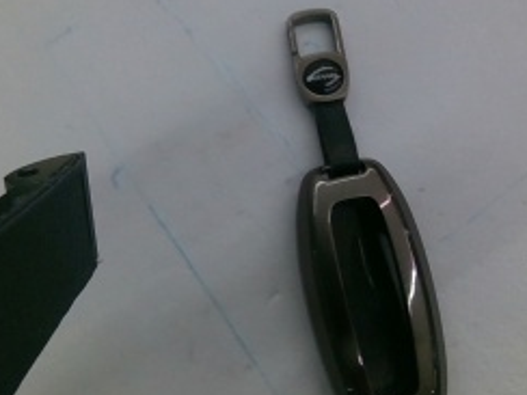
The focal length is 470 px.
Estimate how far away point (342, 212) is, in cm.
15.4
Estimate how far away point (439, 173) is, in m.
0.175
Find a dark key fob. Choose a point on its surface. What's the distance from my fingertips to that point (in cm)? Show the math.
Where the fingertips would meet: pixel (310, 178), depth ≈ 11.4 cm
Dark key fob: pixel (366, 279), depth ≈ 14.9 cm
Forward = object depth - fingertip depth = 14.9 - 11.4 = 3.5 cm
Right of the fingertips ≈ 2.1 cm
Down from the fingertips ≈ 3.5 cm
Distance = sqrt(forward^2 + right^2 + down^2) = sqrt(3.5^2 + 2.1^2 + 3.5^2) = 5.4 cm
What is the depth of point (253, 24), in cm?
19.7
